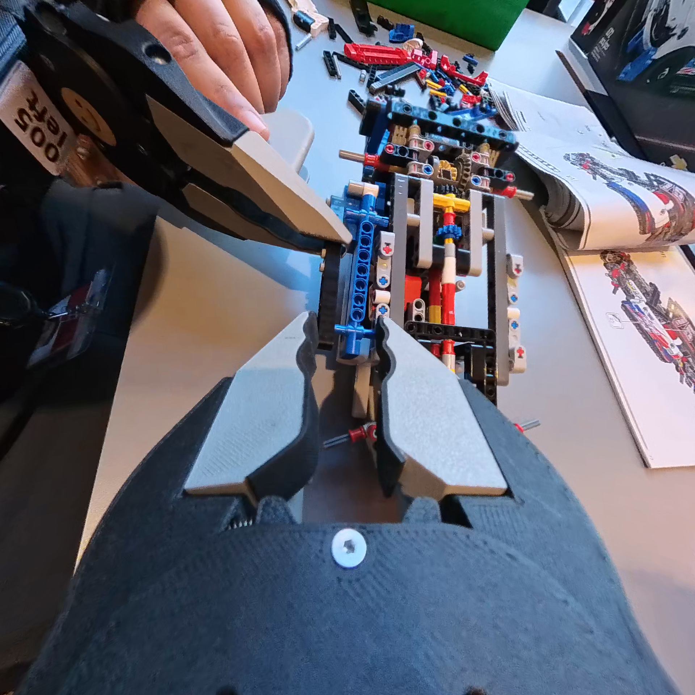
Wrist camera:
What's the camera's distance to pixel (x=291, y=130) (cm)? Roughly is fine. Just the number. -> 15
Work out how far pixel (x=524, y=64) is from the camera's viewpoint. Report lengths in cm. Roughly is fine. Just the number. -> 48
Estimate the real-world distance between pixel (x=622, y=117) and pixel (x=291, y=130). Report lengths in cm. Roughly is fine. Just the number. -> 66
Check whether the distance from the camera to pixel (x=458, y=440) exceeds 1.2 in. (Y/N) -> Y
